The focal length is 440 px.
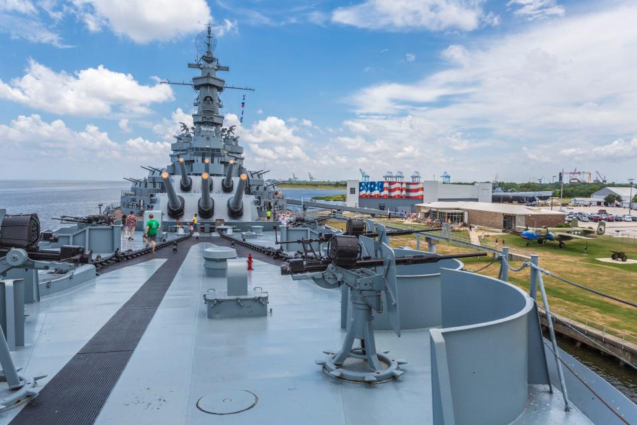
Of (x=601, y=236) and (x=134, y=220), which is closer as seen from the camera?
(x=134, y=220)

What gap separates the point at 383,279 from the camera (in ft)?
11.8

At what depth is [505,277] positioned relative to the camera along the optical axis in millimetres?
4922

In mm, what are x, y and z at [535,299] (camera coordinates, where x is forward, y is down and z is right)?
(4125, 813, 2025)

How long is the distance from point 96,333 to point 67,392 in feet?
5.09

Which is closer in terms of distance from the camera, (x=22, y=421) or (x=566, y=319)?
(x=22, y=421)

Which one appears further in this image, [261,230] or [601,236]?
[601,236]

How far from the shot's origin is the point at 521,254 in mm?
17859

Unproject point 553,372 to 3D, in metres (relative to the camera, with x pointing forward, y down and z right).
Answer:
(4.35, 1.57, 2.31)

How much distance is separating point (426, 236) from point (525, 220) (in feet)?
46.2

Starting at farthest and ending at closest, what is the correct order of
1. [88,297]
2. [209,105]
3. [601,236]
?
[601,236], [209,105], [88,297]

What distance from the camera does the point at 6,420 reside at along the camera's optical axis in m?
3.16

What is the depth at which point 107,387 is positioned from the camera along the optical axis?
370 cm

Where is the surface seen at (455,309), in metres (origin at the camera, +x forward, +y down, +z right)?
(4.43, 0.97, 1.37)

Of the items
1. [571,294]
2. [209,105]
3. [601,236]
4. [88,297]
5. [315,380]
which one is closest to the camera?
[315,380]

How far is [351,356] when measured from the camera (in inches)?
160

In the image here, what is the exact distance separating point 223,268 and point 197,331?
2.90 metres

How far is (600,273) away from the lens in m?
16.2

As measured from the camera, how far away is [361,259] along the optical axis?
403 centimetres

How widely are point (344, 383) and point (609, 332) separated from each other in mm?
8916

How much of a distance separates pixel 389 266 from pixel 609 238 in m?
27.1

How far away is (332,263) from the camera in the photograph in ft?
12.1

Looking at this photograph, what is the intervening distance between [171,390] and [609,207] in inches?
2387
